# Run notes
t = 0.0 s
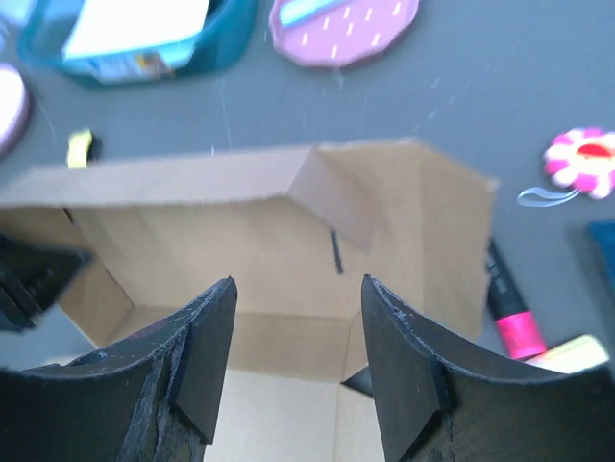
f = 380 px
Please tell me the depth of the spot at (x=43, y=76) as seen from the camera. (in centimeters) 63.3 cm.
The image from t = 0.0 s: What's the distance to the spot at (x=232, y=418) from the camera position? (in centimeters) 34.4 cm.
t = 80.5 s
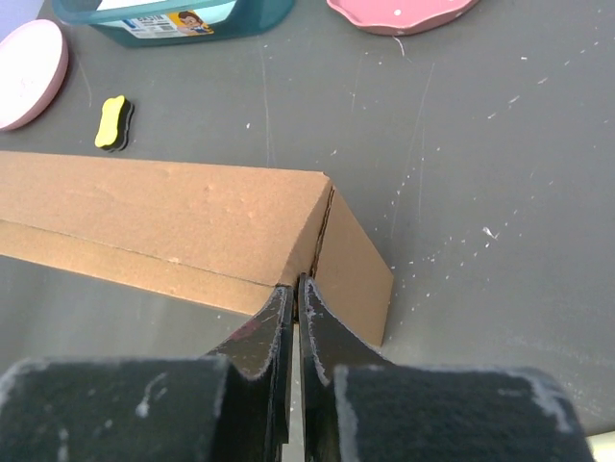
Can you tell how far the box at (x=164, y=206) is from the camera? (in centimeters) 18.2 cm.
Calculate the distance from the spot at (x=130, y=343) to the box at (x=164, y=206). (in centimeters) 28.3 cm.
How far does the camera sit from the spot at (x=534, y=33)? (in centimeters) 33.3 cm.
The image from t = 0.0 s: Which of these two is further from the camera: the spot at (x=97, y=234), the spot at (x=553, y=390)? The spot at (x=97, y=234).
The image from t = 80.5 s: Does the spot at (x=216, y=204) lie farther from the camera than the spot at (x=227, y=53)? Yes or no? No.
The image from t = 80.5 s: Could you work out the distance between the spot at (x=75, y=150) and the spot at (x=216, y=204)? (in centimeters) 46.4 cm.
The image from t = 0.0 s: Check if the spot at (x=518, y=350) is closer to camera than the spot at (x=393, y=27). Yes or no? Yes.
